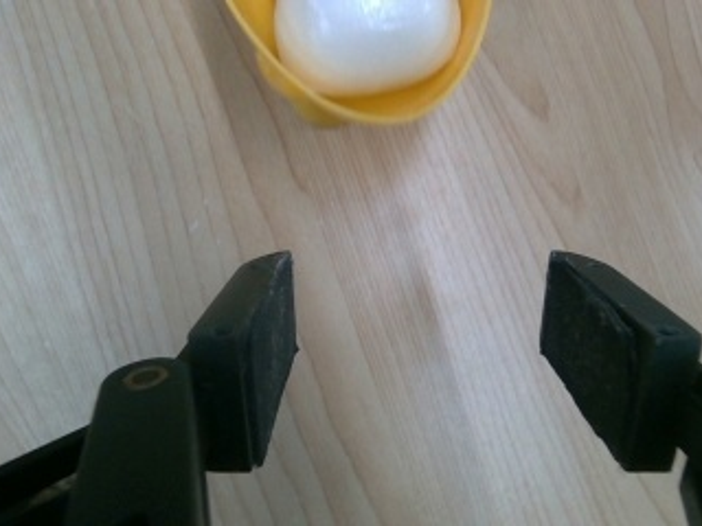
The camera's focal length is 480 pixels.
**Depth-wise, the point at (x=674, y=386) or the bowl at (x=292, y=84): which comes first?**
point at (x=674, y=386)

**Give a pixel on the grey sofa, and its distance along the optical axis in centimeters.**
Not in view

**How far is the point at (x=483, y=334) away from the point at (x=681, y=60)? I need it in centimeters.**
13.3

